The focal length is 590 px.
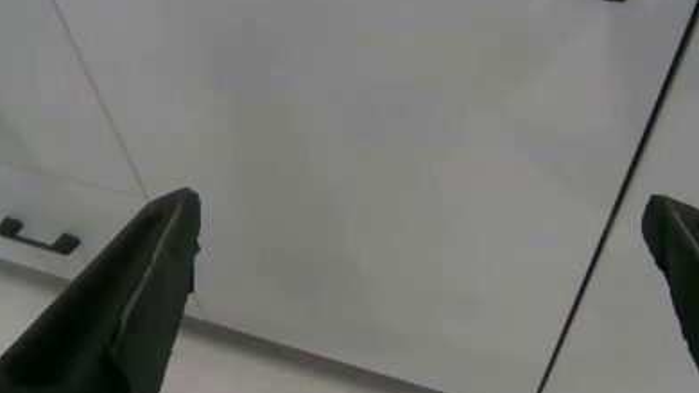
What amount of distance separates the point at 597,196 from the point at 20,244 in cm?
67.8

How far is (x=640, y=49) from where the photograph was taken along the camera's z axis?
0.976ft

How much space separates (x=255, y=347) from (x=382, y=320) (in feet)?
0.877

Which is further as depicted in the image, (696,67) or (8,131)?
(8,131)

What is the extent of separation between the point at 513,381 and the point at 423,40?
0.415 m

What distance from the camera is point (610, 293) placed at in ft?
1.475

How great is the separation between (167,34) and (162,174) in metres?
0.160

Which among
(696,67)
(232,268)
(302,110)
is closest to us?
(696,67)

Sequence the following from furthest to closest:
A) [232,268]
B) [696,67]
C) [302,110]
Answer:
[232,268]
[302,110]
[696,67]

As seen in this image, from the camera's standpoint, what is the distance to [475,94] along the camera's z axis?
1.154 feet

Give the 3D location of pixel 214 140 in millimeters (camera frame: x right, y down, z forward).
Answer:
(-104, -42, 465)

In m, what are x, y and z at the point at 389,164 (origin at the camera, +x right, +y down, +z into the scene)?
(0.030, -0.022, 0.421)

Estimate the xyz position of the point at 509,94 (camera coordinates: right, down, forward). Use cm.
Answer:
(9.5, -6.0, 34.4)

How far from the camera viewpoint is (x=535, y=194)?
1.301 feet

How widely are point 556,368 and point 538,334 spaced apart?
6.0cm

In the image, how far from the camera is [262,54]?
0.383 metres

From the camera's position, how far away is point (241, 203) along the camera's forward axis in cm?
52.0

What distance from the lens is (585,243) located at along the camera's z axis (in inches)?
16.45

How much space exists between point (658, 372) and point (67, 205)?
60.1cm

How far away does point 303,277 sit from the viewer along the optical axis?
580mm

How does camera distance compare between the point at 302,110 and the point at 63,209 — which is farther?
the point at 63,209

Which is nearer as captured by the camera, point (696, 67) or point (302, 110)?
point (696, 67)

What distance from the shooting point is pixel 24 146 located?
1.855 ft
